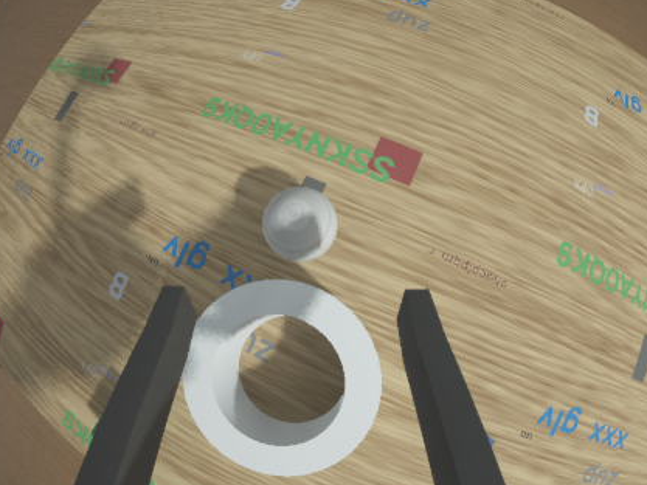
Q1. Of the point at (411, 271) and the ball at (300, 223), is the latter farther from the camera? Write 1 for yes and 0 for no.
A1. 0

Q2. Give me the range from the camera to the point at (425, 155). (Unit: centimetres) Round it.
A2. 25

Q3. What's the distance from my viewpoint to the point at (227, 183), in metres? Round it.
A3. 0.26

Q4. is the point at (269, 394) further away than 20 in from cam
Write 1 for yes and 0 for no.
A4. 0

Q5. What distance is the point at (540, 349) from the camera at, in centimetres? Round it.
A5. 21

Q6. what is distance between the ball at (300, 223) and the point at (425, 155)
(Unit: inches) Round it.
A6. 5

